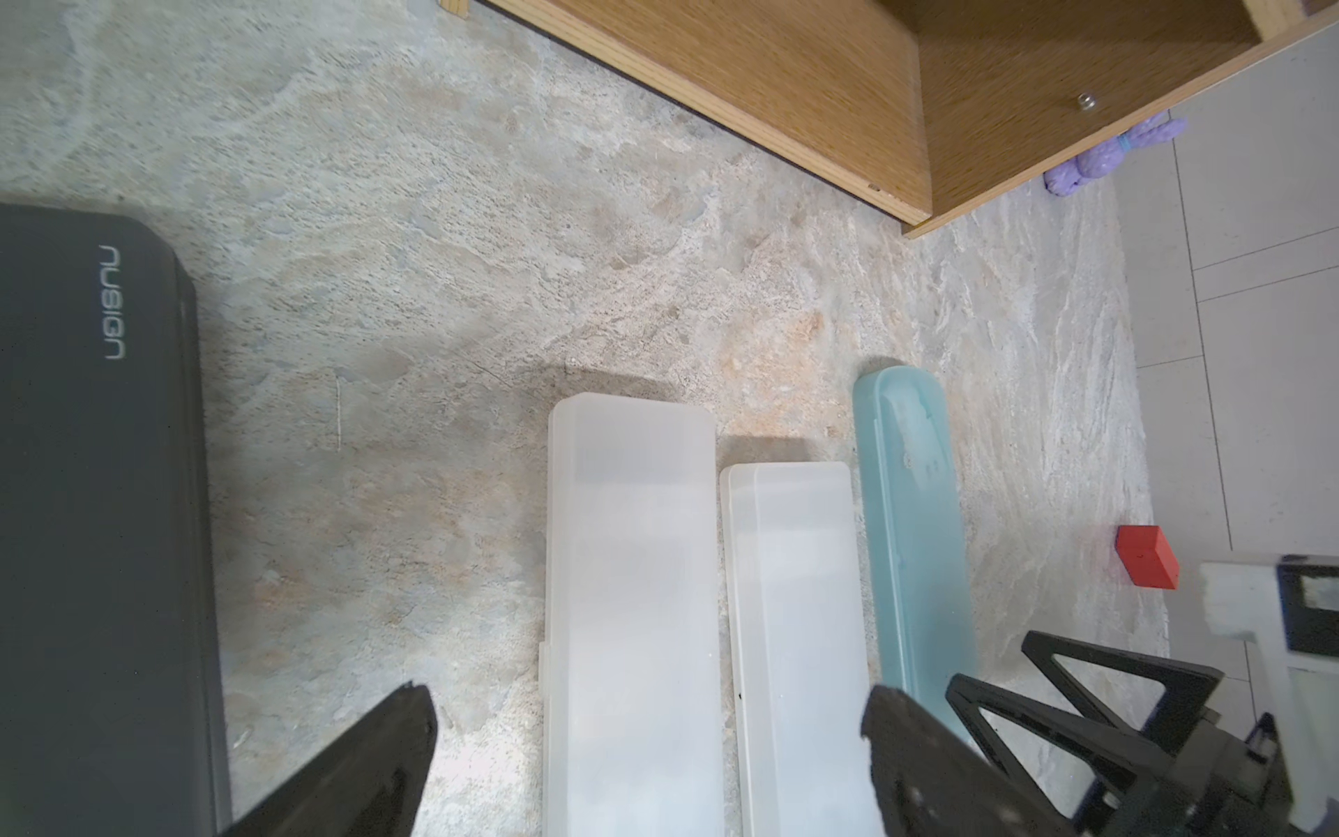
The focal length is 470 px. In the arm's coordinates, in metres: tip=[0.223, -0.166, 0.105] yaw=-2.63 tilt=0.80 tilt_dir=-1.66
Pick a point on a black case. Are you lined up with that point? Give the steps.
Black case: at (114, 751)
Going straight down, the gripper lands at: (524, 616)
Error right in the picture ≈ -0.100 m
Error up in the picture ≈ -0.015 m
Picture right, in the arm's axes = (cos(yaw), sin(yaw)) = (cos(-2.63), sin(-2.63)) = (-0.872, -0.490)
Picture up, in the arm's axes = (-sin(yaw), cos(yaw)) = (0.490, -0.872)
Move = error right × picture right + error up × picture up = -0.100 × (-0.872, -0.490) + (-0.015) × (0.490, -0.872) = (0.080, 0.062) m
New position = tip + move = (0.223, -0.166) + (0.080, 0.062) = (0.303, -0.104) m
Length of the move = √(0.080² + 0.062²) = 0.101 m
Lined up (within 0.02 m)? 0.101 ≥ 0.02, so no
